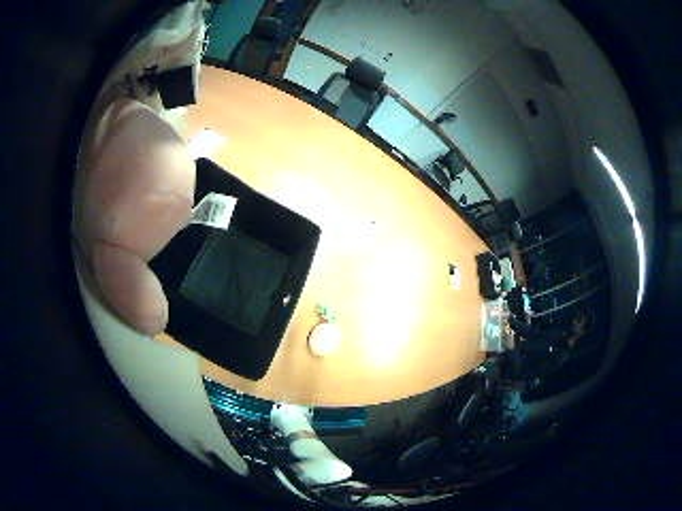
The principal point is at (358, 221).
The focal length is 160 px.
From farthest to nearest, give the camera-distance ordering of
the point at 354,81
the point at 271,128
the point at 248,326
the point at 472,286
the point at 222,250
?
the point at 472,286 → the point at 354,81 → the point at 271,128 → the point at 222,250 → the point at 248,326

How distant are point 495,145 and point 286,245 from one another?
3309 millimetres

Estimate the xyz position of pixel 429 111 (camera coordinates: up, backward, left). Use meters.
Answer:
(1.648, -2.066, -1.054)

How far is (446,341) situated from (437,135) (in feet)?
8.860

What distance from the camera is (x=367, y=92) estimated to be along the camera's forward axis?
956mm

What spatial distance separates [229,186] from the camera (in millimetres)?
251

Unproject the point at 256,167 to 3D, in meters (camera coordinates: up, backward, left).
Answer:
(0.203, -0.546, 0.414)

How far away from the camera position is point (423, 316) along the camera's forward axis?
66.8 cm

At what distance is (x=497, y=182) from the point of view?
255.0 cm

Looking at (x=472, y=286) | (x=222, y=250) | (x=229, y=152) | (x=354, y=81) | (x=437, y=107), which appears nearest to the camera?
(x=222, y=250)

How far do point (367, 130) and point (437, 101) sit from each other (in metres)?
1.201

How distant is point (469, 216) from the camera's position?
273.8 cm

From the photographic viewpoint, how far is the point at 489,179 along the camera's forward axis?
2589 mm

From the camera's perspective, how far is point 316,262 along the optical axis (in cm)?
52.8

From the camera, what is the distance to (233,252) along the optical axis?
388 mm

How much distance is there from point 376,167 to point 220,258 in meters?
0.894

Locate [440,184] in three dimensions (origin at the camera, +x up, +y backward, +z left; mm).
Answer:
(625, -2716, -1445)

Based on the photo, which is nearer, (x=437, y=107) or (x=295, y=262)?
(x=295, y=262)

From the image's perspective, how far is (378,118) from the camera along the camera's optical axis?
231.8 cm

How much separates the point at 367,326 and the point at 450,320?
23.20 inches

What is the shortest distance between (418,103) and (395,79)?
50.0 cm

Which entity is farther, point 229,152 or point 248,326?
point 229,152

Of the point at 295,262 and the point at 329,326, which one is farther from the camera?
the point at 329,326
